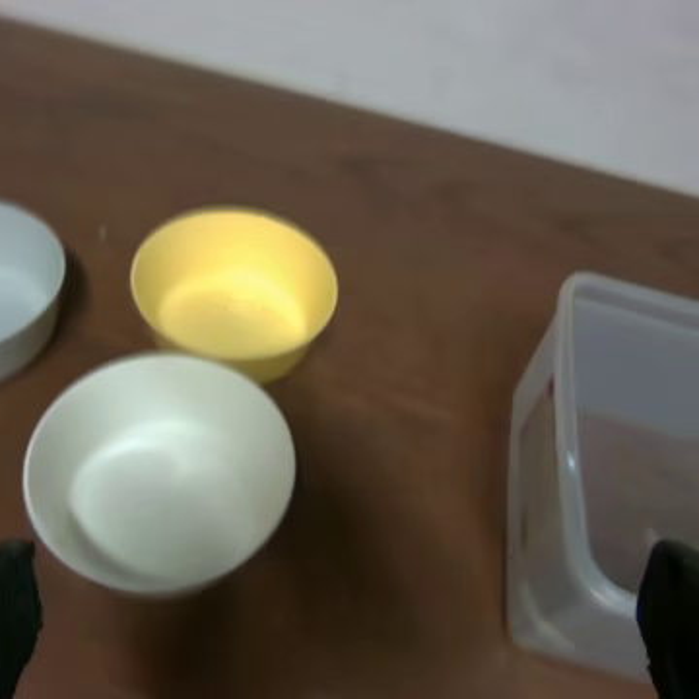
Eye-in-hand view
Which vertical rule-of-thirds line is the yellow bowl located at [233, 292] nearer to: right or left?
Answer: left
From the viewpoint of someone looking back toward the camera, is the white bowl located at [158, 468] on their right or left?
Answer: right
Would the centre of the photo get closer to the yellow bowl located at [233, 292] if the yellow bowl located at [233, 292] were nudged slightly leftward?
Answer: no
